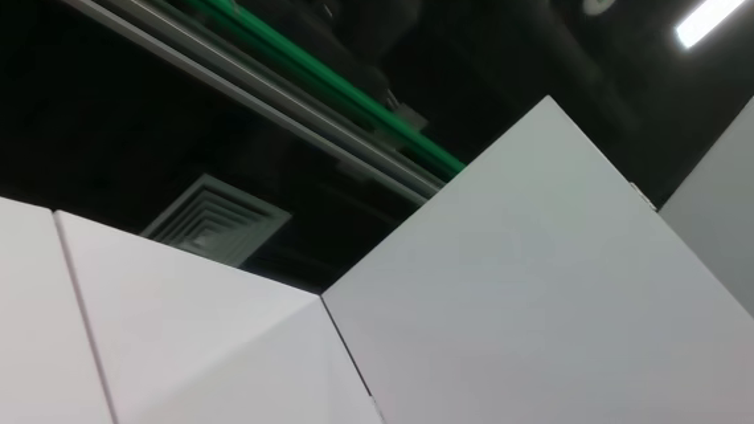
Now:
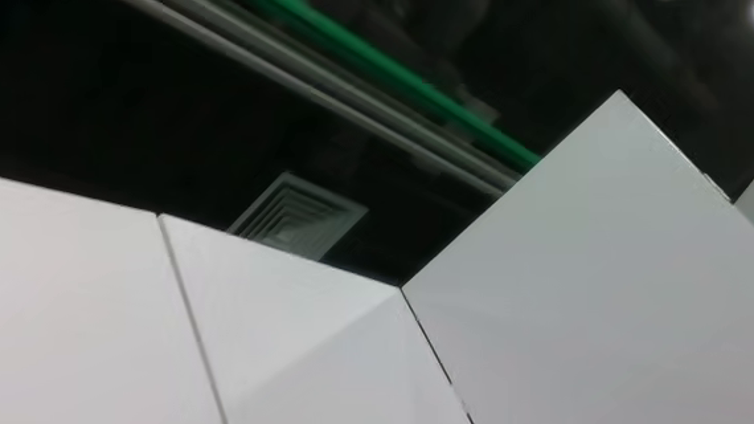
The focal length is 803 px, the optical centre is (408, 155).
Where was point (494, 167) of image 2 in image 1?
[421, 175]
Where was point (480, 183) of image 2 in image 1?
[407, 191]
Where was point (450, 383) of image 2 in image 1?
[369, 395]
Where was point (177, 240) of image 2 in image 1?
[75, 239]
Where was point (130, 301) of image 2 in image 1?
[14, 303]
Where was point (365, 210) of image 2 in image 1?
[288, 215]
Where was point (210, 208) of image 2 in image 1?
[124, 210]
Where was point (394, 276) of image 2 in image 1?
[316, 283]
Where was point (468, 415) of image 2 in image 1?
out of view
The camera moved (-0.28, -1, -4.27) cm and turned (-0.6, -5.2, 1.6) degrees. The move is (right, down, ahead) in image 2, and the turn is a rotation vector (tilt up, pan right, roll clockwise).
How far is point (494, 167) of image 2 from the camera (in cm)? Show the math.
In image 1: (421, 175)
Lens distortion: small
Corrected for the turn = (421, 175) rotated by (0.6, 5.2, -1.6) degrees = (495, 165)
Shift in y = 165 - 167 = -2 px, too small to triangulate
Depth by eye ≈ 325.0 cm
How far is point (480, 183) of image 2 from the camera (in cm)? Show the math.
In image 1: (407, 191)
Lens distortion: small
Corrected for the turn = (407, 191) rotated by (0.6, 5.2, -1.6) degrees = (481, 182)
Shift in x = 481 - 480 = 1 px, too small to triangulate
Depth by eye ≈ 319.1 cm
